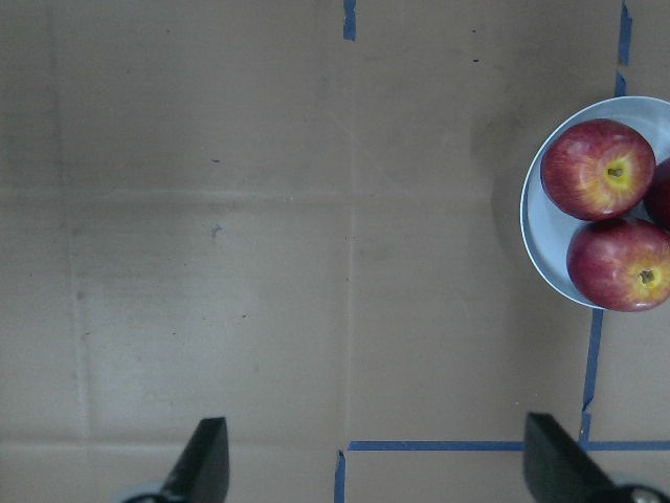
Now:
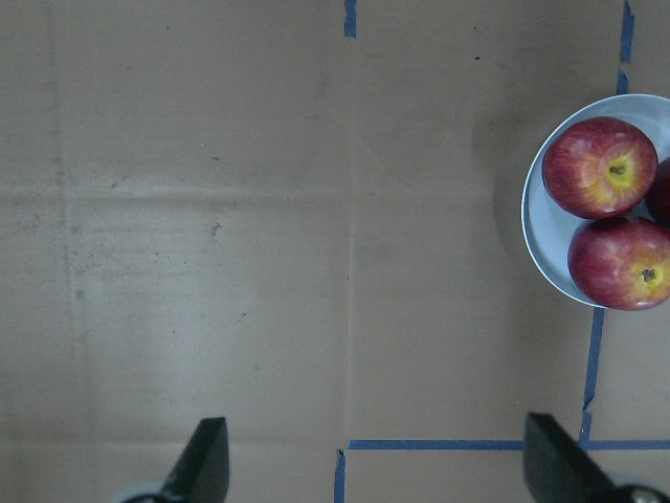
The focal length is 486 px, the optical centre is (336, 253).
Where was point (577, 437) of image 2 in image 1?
[577, 438]
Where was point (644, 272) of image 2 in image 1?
[642, 274]
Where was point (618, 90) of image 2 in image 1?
[616, 92]
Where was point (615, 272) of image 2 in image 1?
[613, 274]
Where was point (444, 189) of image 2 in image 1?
[443, 190]
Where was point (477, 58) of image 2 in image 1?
[476, 60]
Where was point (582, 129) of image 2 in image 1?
[580, 131]
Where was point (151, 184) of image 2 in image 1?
[151, 187]
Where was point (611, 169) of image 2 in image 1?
[609, 171]
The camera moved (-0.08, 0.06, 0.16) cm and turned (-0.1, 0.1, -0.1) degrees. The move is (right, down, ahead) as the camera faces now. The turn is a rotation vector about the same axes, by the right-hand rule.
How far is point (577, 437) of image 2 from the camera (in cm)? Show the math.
Same point in image 1: (577, 438)
Lens distortion: small
Corrected for the turn = (577, 438) rotated by (0.1, -0.1, 0.1) degrees = (575, 437)
Disparity in x = 575 − 577 = -2 px, too small to triangulate
Estimated depth ≈ 47.3 cm
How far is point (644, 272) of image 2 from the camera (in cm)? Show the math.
Same point in image 1: (642, 274)
Lens distortion: small
Corrected for the turn = (642, 274) rotated by (0.1, -0.1, 0.1) degrees = (641, 274)
Disparity in x = 641 − 644 = -3 px, too small to triangulate
Estimated depth ≈ 37.2 cm
